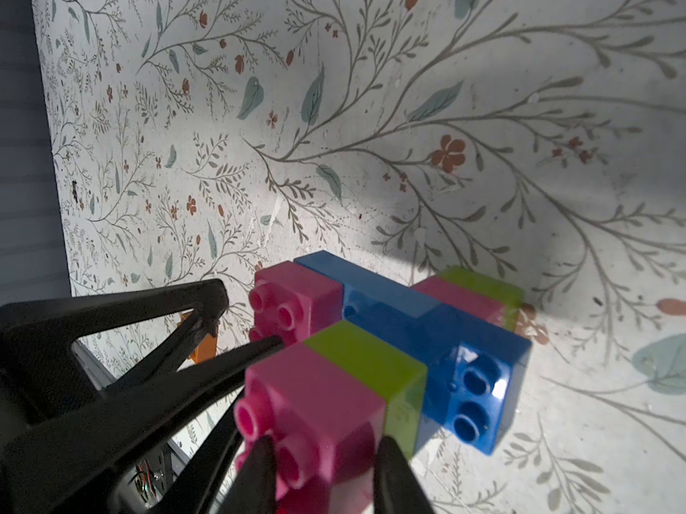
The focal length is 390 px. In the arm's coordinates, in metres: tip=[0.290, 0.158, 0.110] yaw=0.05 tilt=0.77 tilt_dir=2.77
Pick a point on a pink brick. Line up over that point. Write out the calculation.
Pink brick: at (320, 407)
Going straight down, the gripper lands at: (333, 457)
Gap right in the picture ≈ 0.001 m
Gap up in the picture ≈ 0.015 m
Picture right, in the arm's axes = (cos(yaw), sin(yaw)) = (cos(0.05), sin(0.05)) = (0.999, 0.050)
Picture up, in the arm's axes = (-sin(yaw), cos(yaw)) = (-0.050, 0.999)
Move = gap right × picture right + gap up × picture up = 0.001 × (0.999, 0.050) + 0.015 × (-0.050, 0.999) = (0.000, 0.015) m
Target = tip + move = (0.290, 0.158) + (0.000, 0.015) = (0.290, 0.173) m
Length of the move = √(0.000² + 0.015²) = 0.015 m
Already lined up (within 0.02 m)? 0.015 < 0.02, so yes
